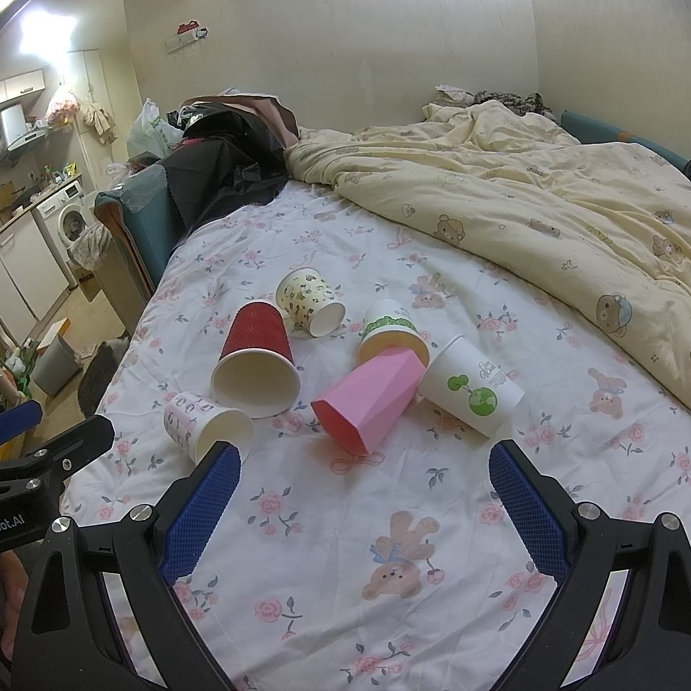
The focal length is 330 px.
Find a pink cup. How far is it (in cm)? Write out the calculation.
Pixel: (364, 402)
Opposite edges: (353, 370), (394, 423)
Size in pixels = sqrt((394 - 353)^2 + (423 - 370)^2) = 67 px
Real size ≈ 5.8 cm
Distance = focal length * real size / size in pixels = 330 * 5.8 / 67 = 28.6 cm
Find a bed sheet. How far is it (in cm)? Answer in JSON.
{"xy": [325, 532], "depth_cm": 23.8}
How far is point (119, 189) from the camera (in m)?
0.42
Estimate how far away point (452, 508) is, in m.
0.24
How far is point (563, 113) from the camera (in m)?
0.99
